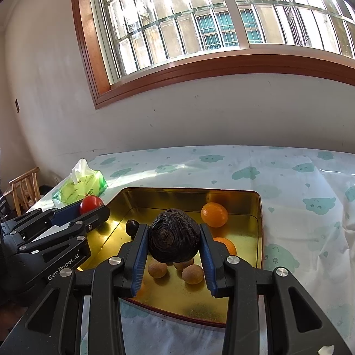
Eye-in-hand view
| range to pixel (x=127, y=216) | 30.2 cm. |
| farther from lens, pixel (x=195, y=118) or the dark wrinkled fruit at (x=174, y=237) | Pixel (x=195, y=118). |
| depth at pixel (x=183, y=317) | 9.9 cm. |
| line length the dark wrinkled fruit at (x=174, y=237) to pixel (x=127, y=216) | 22.4 cm. |
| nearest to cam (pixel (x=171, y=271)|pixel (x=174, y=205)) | Pixel (x=171, y=271). |
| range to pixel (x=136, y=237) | 9.9 cm. |
